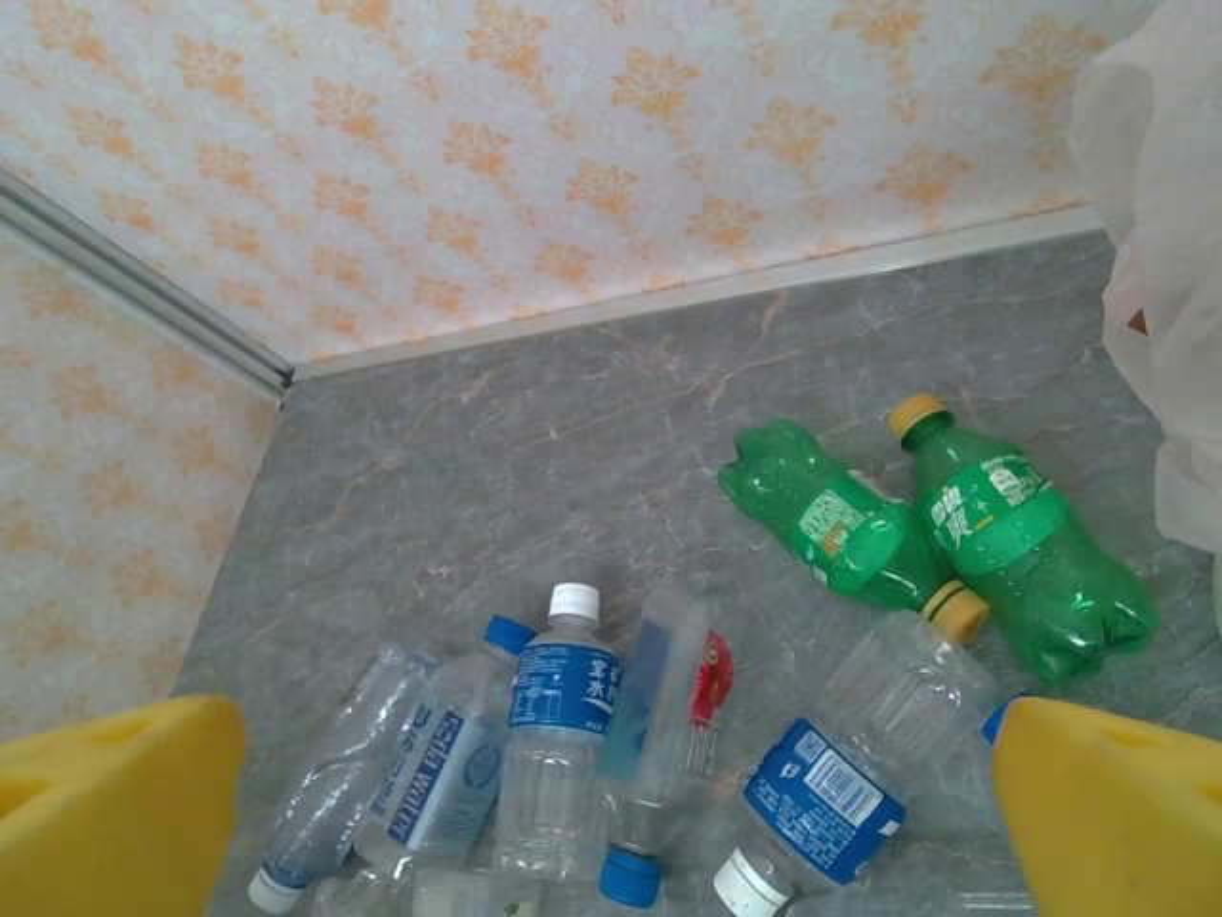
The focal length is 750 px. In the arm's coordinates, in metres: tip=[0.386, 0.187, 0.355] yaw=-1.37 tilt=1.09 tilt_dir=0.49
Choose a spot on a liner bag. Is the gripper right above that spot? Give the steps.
Liner bag: pixel (1156, 249)
Spot straight below the gripper: (971, 869)
Error right in the picture ~ 0.092 m
Error up in the picture ~ 0.098 m
Picture right, in the arm's axes = (cos(yaw), sin(yaw)) = (cos(-1.37), sin(-1.37)) = (0.199, -0.980)
Picture up, in the arm's axes = (-sin(yaw), cos(yaw)) = (0.980, 0.199)
Move = error right * picture right + error up * picture up = 0.092 * (0.199, -0.980) + 0.098 * (0.980, 0.199) = (0.114, -0.071) m
Goal = tip + move = (0.386, 0.187) + (0.114, -0.071) = (0.500, 0.116) m
Distance to move = sqrt(0.114**2 + (-0.071)**2) = 0.134 m
Lined up (within 0.02 m)? 0.134 >= 0.02, so no
